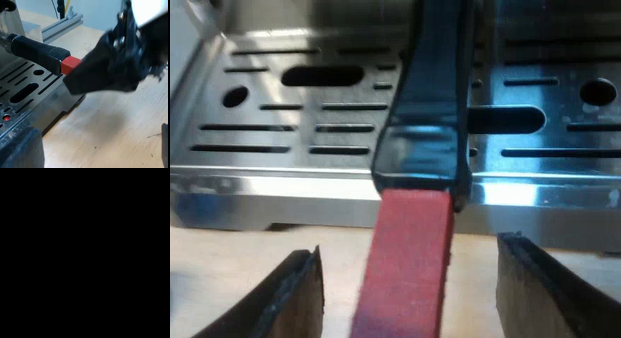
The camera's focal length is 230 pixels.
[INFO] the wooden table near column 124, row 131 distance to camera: 15.0 inches
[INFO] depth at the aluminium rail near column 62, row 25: 26.4 inches
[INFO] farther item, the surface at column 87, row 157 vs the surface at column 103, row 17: The surface at column 103, row 17
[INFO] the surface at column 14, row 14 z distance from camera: 16.5 inches
